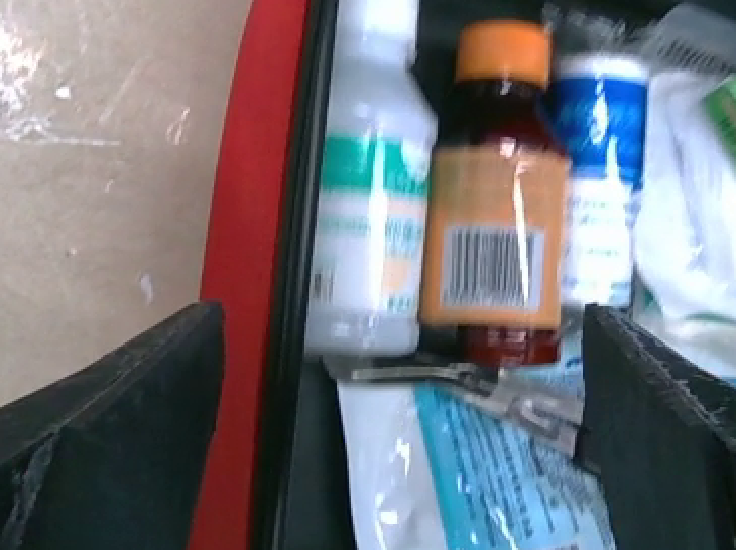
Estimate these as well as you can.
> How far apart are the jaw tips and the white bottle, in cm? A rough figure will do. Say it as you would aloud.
Eight centimetres
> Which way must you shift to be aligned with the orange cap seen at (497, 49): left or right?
Right
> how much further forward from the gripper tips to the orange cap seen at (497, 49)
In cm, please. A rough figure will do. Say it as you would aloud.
Eleven centimetres
